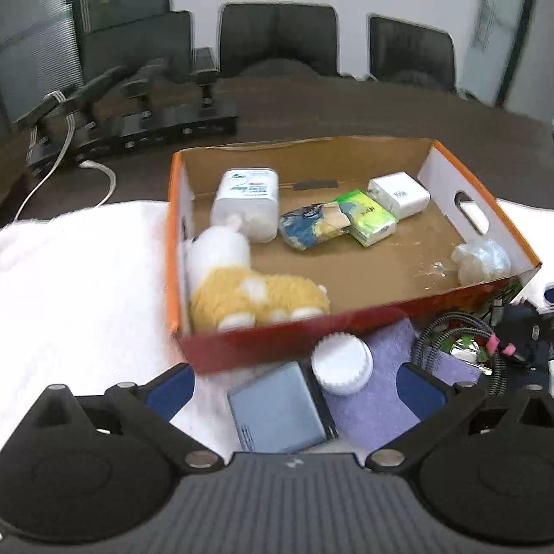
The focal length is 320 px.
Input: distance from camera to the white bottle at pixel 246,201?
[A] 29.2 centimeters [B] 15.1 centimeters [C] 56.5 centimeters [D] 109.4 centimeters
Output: [A] 29.2 centimeters
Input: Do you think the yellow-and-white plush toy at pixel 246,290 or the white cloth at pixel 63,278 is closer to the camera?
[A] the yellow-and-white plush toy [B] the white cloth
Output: [A] the yellow-and-white plush toy
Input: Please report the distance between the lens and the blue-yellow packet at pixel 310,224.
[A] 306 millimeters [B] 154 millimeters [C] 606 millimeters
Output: [A] 306 millimeters
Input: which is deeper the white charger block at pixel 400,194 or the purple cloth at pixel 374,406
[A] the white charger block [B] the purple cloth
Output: [A] the white charger block
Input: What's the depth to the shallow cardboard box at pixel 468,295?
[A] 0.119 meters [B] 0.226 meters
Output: [B] 0.226 meters
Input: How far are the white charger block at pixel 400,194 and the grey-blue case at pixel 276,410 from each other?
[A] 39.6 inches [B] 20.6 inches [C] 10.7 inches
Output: [C] 10.7 inches
